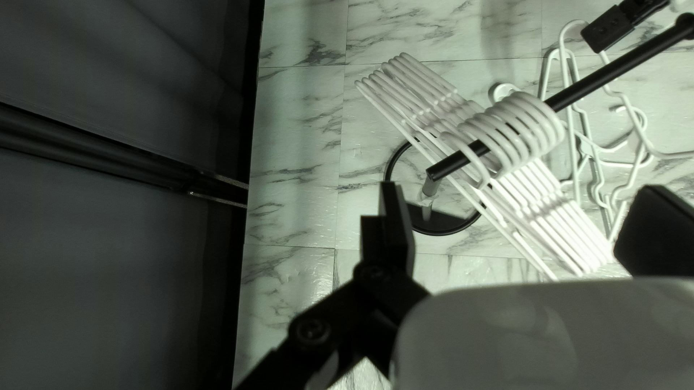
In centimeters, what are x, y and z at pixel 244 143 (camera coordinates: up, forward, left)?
(13.1, 85.1, 22.2)

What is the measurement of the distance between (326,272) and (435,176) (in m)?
0.39

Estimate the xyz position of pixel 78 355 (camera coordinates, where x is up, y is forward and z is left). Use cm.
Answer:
(-18.3, 48.2, 32.7)

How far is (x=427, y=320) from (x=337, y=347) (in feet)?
0.10

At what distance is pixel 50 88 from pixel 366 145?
0.41m

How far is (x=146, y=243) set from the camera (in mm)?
597

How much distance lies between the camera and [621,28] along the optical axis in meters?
0.42

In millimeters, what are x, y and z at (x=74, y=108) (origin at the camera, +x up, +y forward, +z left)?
(113, 464, 319)

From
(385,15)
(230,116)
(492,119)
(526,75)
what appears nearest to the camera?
(492,119)

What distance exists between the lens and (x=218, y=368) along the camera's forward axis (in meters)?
0.77

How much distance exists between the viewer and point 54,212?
45.4 centimetres

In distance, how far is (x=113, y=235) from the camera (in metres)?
0.54

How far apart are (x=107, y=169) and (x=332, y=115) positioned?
33.5 centimetres

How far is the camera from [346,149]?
64.4 centimetres

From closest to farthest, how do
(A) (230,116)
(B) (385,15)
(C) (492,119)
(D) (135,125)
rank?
(C) (492,119)
(D) (135,125)
(B) (385,15)
(A) (230,116)

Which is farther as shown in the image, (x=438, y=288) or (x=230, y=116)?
(x=230, y=116)

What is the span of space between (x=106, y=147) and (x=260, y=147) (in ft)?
0.76

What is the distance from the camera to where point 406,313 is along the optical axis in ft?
0.30

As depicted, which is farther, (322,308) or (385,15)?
(385,15)

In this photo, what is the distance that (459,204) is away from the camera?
59.9 centimetres

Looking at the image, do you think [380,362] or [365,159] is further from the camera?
[365,159]

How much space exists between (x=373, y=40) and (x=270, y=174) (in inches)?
10.99

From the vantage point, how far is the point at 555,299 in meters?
0.08
